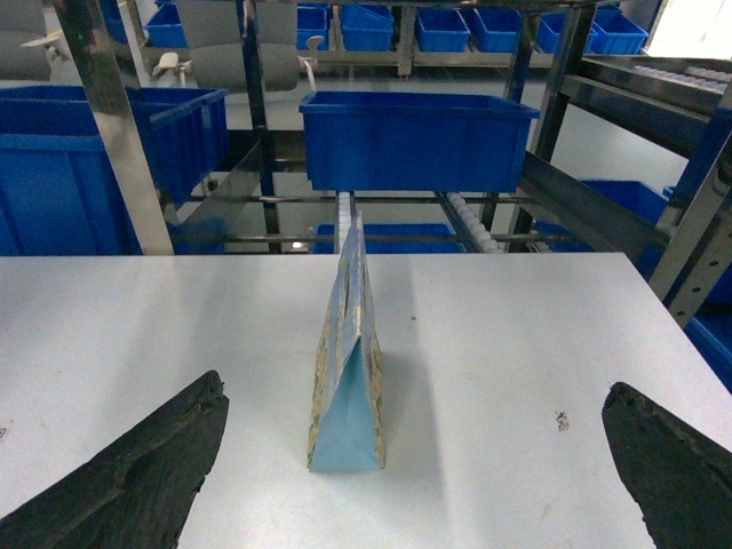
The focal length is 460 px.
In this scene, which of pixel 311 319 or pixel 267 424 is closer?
pixel 267 424

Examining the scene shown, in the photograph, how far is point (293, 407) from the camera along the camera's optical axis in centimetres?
37.8

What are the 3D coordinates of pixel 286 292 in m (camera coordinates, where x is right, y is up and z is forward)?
(-0.096, -0.009, 0.492)

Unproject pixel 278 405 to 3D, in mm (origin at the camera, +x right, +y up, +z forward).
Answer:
(-81, -101, 380)

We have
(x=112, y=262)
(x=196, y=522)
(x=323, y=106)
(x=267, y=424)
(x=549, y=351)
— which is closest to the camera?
(x=196, y=522)

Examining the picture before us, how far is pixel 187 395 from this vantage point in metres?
0.088

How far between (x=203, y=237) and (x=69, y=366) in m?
0.308

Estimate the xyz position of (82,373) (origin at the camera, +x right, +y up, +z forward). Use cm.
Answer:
(-26.1, -8.0, 40.4)

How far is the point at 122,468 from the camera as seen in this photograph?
2.73 inches

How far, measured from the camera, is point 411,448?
0.350 metres

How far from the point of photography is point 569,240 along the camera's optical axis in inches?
33.55

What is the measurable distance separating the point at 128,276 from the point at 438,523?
1.335 ft

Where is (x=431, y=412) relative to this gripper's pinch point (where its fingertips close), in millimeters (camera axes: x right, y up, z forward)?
(37, -83, 277)

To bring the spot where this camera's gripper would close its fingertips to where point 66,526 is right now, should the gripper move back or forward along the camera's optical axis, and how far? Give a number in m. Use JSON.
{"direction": "back", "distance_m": 0.042}

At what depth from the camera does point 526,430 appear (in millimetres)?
368

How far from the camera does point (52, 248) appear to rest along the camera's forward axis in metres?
0.588

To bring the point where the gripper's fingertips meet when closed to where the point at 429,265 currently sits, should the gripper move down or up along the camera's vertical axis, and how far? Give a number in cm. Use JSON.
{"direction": "up", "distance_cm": 4.4}

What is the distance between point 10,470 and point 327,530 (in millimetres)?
239

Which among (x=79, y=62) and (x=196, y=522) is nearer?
(x=196, y=522)

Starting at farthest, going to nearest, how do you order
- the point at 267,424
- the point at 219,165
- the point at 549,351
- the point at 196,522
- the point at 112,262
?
the point at 219,165
the point at 112,262
the point at 549,351
the point at 267,424
the point at 196,522

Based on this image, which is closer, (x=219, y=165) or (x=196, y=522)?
(x=196, y=522)

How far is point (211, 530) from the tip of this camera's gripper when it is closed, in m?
0.271

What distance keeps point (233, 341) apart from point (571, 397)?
0.312 metres

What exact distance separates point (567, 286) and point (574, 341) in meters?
0.088

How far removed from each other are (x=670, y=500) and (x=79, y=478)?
0.098 metres

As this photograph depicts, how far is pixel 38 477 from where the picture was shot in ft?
1.082

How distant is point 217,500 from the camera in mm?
316
